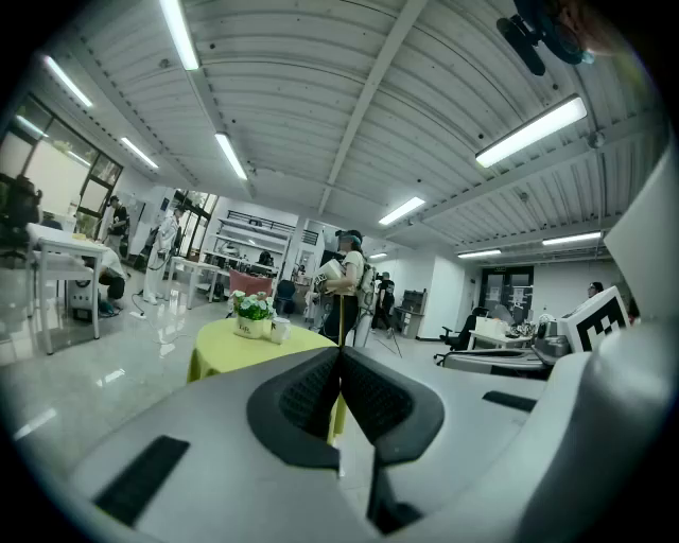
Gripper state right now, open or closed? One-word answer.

Closed

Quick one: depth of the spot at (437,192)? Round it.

2.6 m

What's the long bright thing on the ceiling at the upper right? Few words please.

a fluorescent ceiling light

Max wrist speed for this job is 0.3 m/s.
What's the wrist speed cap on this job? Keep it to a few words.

0.3 m/s

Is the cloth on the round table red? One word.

No

